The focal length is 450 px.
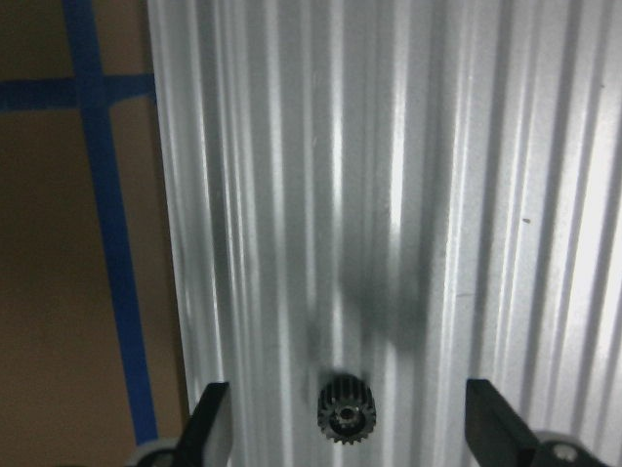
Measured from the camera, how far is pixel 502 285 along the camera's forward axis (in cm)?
15.9

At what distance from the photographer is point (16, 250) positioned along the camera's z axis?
16.8cm

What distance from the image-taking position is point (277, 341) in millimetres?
170

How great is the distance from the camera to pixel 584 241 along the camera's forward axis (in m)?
0.153

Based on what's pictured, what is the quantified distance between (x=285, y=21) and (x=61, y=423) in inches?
7.05

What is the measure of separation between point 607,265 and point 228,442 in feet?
0.458

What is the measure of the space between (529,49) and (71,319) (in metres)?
0.185

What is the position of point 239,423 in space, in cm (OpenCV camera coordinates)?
(-2.8, 7.5, 18.0)

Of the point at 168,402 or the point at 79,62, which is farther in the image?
the point at 168,402

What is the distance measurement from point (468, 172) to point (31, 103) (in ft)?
0.485

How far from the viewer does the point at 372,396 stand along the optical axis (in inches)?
6.83

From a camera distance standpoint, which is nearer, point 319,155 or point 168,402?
point 319,155

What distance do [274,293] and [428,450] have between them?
0.088 meters

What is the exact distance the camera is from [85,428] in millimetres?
187

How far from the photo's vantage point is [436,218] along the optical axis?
0.505 feet

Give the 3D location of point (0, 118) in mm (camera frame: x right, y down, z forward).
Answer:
(-106, -39, 155)

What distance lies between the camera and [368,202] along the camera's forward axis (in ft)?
0.505

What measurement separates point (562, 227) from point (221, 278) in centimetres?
11.9

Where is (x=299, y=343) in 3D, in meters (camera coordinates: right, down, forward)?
(-0.004, 0.041, 0.169)

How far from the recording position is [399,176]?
0.151 m

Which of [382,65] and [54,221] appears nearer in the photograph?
[382,65]
